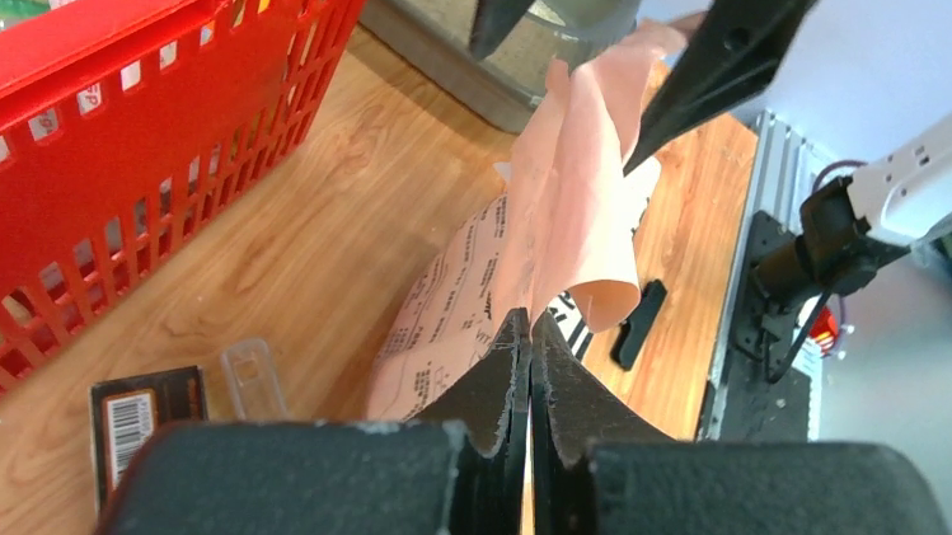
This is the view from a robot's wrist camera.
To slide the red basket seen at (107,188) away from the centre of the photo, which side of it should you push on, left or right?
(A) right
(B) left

(A)

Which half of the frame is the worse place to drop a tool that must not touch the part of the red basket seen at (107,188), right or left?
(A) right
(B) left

(B)

